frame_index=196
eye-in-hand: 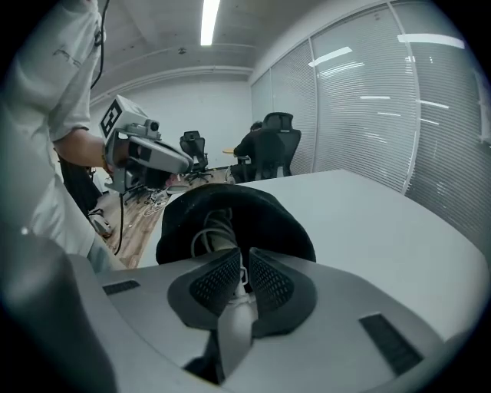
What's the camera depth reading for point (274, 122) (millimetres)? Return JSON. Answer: {"answer_mm": 920}
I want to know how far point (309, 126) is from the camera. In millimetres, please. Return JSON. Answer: {"answer_mm": 1270}
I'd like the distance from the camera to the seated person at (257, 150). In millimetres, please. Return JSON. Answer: {"answer_mm": 1057}
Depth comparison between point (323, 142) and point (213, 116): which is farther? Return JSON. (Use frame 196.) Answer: {"answer": "point (213, 116)"}
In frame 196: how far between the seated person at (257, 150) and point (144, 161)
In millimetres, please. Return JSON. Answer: {"answer_mm": 1031}
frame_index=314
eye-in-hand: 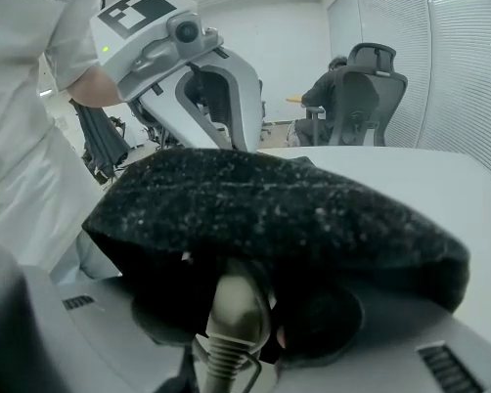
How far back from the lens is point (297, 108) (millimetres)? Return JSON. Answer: {"answer_mm": 2491}
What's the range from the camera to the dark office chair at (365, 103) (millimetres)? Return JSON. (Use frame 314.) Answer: {"answer_mm": 631}
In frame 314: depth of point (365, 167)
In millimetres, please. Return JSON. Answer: {"answer_mm": 253}
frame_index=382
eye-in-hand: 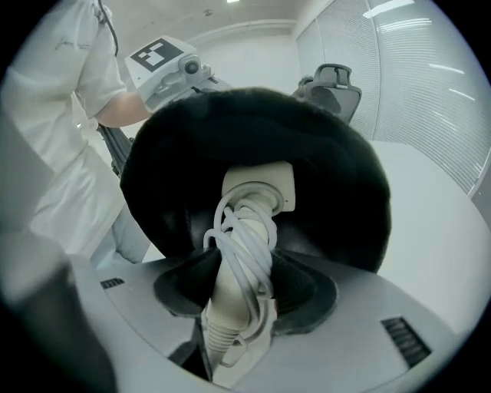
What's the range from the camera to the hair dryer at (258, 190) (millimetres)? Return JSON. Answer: {"answer_mm": 109}
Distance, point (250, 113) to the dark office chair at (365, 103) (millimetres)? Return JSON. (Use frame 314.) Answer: {"answer_mm": 1019}
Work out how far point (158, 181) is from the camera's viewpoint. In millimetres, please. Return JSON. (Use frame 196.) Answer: {"answer_mm": 170}
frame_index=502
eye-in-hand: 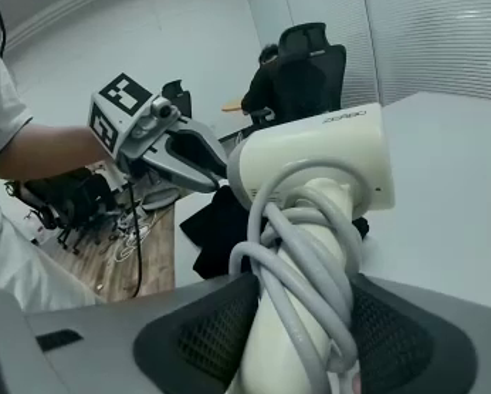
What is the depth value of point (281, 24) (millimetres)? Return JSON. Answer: {"answer_mm": 1997}
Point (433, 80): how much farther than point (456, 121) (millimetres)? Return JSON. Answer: {"answer_mm": 469}
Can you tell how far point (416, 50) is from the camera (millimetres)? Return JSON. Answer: {"answer_mm": 825}
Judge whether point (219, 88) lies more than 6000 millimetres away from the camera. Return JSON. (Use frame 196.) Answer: {"answer": false}
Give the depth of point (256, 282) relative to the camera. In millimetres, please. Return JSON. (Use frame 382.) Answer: {"answer_mm": 74}
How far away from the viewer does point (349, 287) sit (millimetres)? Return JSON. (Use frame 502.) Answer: {"answer_mm": 83}
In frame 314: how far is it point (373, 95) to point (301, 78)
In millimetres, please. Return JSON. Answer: {"answer_mm": 2242}
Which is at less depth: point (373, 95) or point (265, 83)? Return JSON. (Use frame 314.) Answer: {"answer": "point (373, 95)"}
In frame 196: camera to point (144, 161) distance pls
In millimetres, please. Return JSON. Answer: {"answer_mm": 126}
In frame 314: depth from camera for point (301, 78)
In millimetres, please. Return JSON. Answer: {"answer_mm": 2145}
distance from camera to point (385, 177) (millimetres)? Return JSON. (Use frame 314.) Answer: {"answer_mm": 219}
